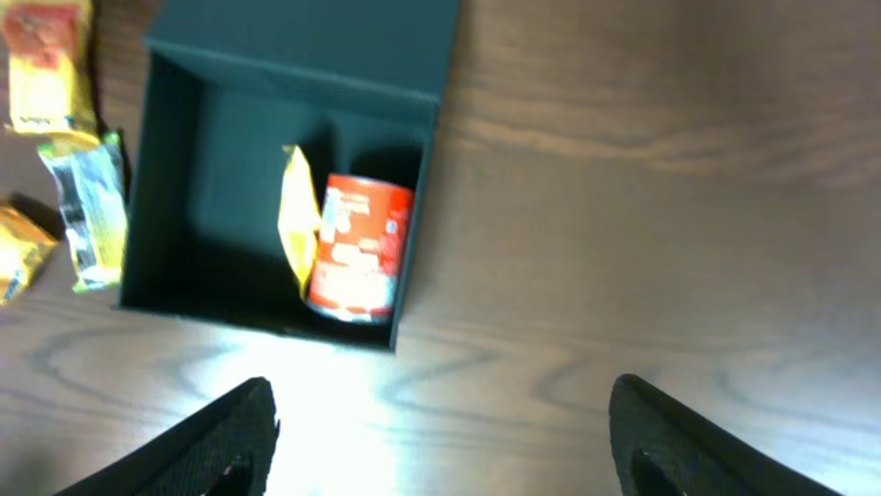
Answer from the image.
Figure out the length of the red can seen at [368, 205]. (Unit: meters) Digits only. 0.103
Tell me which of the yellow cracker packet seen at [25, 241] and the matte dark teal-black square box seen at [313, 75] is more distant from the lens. yellow cracker packet
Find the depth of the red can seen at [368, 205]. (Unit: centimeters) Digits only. 31.9
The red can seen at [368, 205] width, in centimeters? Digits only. 6.2
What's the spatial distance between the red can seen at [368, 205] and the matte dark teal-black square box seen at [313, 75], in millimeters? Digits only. 94
